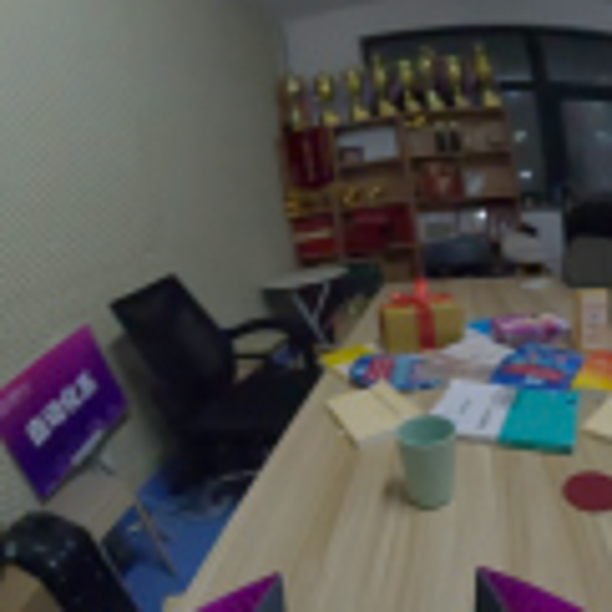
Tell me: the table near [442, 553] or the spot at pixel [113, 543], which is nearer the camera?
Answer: The table near [442, 553]
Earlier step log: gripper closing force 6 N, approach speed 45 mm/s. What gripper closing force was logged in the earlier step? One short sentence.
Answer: The logged gripper closing force was 6 N.
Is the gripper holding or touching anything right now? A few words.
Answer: Nothing, it looks empty
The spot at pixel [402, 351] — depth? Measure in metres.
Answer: 1.10 m
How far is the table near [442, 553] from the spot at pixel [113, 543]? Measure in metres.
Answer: 1.68 m
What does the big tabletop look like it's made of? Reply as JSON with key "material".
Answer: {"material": "wood or wood-look laminate"}
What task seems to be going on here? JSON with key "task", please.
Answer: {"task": "unclear, possibly approaching an item on the tabletop to pick it up"}
